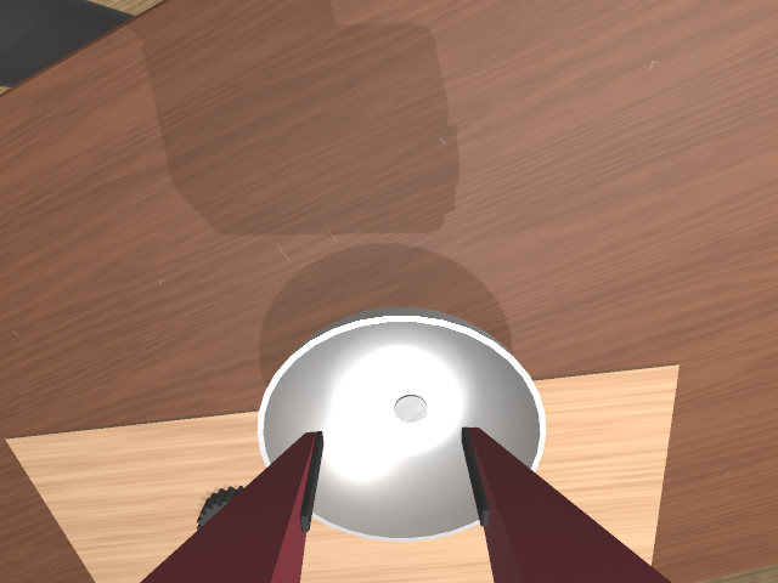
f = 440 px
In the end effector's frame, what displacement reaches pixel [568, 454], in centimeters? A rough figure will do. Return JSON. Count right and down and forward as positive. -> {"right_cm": 12, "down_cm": 12, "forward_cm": 12}
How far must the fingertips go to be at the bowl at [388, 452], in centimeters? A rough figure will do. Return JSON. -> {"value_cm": 16}
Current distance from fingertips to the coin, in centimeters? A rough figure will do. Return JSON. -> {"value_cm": 14}
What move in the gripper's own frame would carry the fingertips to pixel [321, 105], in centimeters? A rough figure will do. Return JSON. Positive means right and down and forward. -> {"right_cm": -3, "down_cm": -9, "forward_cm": 12}
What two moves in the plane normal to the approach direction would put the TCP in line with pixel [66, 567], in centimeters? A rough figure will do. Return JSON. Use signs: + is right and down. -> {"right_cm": -26, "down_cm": 25}
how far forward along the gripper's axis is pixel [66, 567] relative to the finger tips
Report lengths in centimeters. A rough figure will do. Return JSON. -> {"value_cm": 13}
